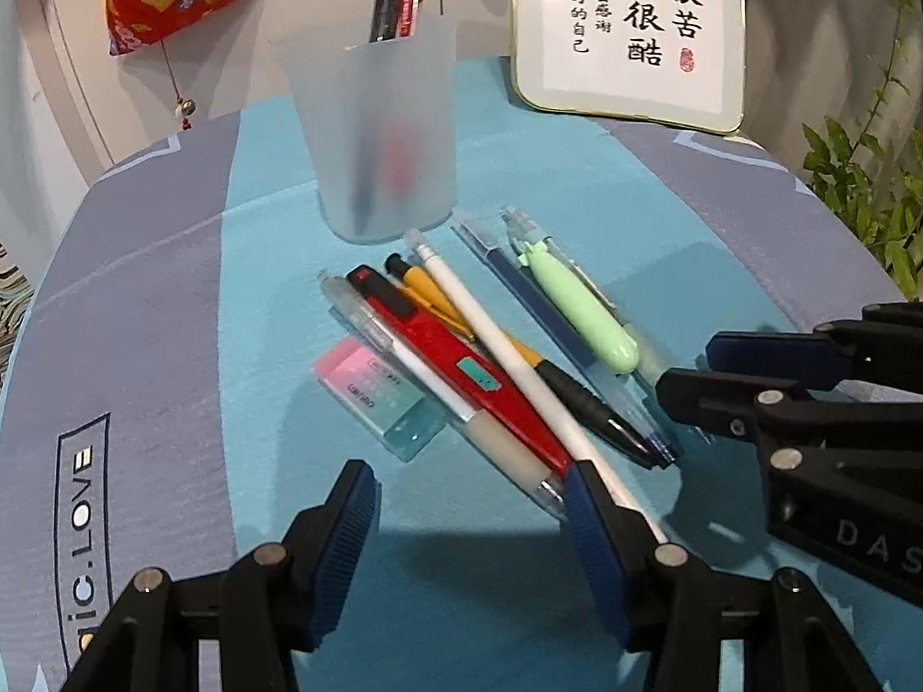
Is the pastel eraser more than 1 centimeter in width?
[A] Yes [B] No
[A] Yes
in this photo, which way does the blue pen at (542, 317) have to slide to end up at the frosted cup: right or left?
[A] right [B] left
[B] left
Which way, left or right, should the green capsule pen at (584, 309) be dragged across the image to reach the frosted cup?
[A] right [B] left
[B] left
